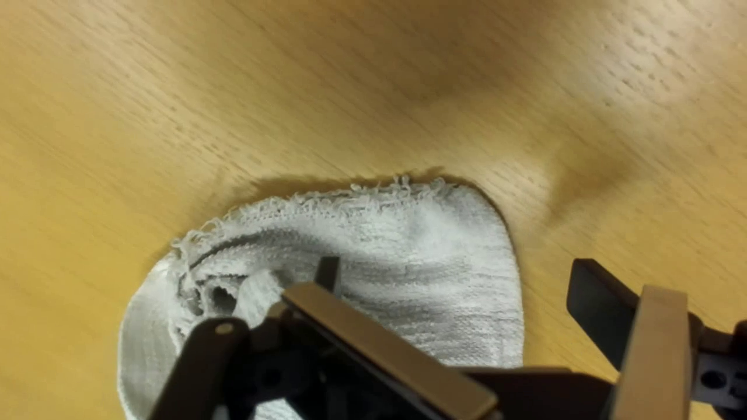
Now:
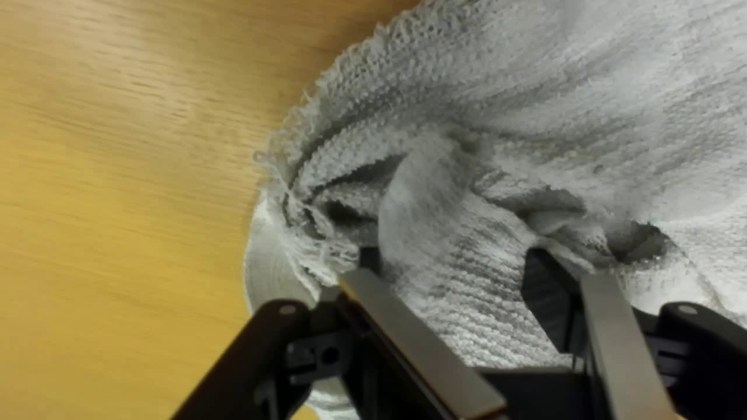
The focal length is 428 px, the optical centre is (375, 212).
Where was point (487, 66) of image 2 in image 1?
[357, 247]
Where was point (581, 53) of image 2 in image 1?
[418, 262]
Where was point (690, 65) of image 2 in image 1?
[475, 297]
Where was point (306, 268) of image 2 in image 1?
[179, 329]
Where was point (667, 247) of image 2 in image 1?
hidden
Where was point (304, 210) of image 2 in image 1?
[195, 288]
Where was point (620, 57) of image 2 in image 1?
[438, 275]
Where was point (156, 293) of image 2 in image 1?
[35, 285]
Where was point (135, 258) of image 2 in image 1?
[30, 251]
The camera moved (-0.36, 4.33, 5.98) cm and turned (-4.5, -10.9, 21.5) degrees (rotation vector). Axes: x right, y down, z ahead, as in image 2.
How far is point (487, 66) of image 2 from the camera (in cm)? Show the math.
Same point in image 1: (357, 247)
Lens distortion: small
Corrected for the turn = (357, 247) rotated by (4.5, 10.9, -21.5) degrees = (445, 203)
Shift in y = 203 − 66 = 137 px
Pixels from centre = 203 − 212 = -9 px
Depth = (focal length × move down − pixels from centre × move ahead) / shift = (428 × 4.33 − (-9) × 5.98) / 137 = (1853.24 − (-53.82)) / 137 = 1907.06 / 137 = 13.9 cm
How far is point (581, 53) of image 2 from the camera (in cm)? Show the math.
Same point in image 1: (418, 262)
Lens distortion: small
Corrected for the turn = (418, 262) rotated by (4.5, 10.9, -21.5) degrees = (510, 195)
Shift in y = 195 − 53 = 142 px
Pixels from centre = 195 − 212 = -17 px
Depth = (focal length × move down − pixels from centre × move ahead) / shift = (428 × 4.33 − (-17) × 5.98) / 142 = (1853.24 − (-101.66)) / 142 = 1954.9 / 142 = 13.8 cm
